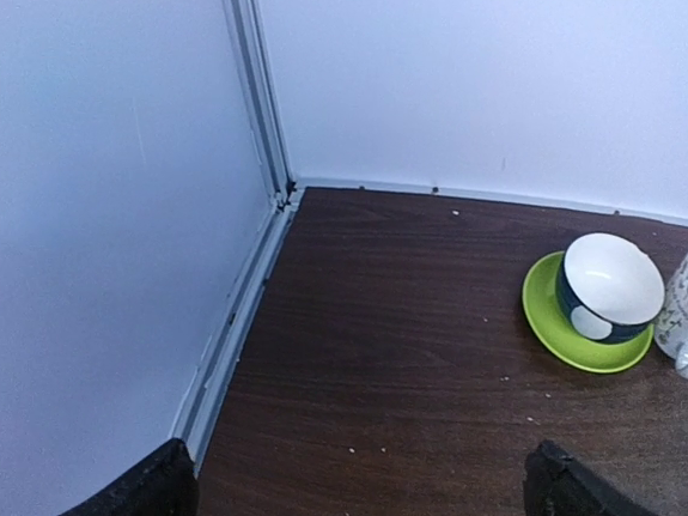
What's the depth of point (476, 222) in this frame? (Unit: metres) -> 0.475 metres
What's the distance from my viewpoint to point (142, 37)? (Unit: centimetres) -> 26.6 centimetres
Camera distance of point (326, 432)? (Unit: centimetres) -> 32.2 centimetres
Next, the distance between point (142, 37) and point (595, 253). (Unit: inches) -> 18.2 inches
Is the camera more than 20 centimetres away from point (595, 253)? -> yes
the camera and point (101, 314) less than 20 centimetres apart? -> no
